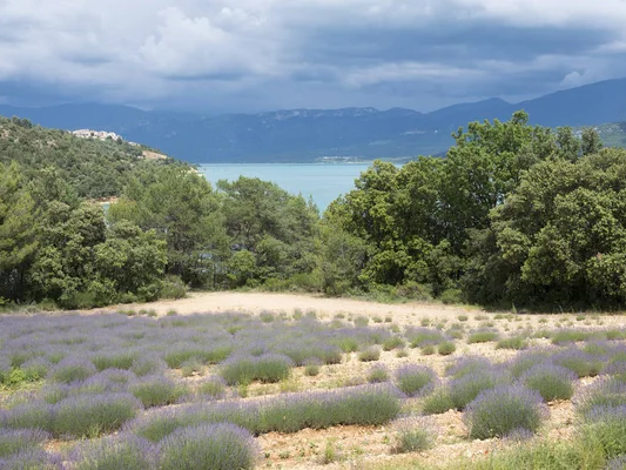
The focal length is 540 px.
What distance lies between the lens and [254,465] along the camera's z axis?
19.4 ft

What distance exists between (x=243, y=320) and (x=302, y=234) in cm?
3468

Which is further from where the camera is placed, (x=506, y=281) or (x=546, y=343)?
(x=506, y=281)

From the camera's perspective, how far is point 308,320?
2192 centimetres

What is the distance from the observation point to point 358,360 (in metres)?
13.5

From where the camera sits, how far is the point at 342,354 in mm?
14067

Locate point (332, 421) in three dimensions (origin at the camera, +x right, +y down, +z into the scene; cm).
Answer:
(29, 268, 774)

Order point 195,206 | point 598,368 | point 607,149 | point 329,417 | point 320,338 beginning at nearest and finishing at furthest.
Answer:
1. point 329,417
2. point 598,368
3. point 320,338
4. point 607,149
5. point 195,206

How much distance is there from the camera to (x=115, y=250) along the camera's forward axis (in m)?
32.7

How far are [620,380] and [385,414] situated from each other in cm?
354

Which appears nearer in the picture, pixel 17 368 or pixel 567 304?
pixel 17 368

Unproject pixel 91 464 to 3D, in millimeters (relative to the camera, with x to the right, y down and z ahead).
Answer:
(-2212, 2288, 5343)

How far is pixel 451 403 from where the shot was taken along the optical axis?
27.3ft

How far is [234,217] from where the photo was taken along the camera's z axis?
50928 mm

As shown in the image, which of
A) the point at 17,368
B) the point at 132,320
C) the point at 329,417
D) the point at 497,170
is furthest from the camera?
the point at 497,170

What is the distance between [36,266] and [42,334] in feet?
52.2

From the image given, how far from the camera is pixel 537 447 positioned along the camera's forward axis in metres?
5.35

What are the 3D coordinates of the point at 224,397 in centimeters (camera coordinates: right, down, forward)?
(-156, 288, 949)

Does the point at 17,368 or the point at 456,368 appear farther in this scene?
the point at 17,368

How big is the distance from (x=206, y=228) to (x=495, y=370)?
1445 inches

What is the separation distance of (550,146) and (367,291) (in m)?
15.1

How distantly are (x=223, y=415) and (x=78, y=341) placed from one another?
36.5 ft

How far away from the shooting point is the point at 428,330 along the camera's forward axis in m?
17.1
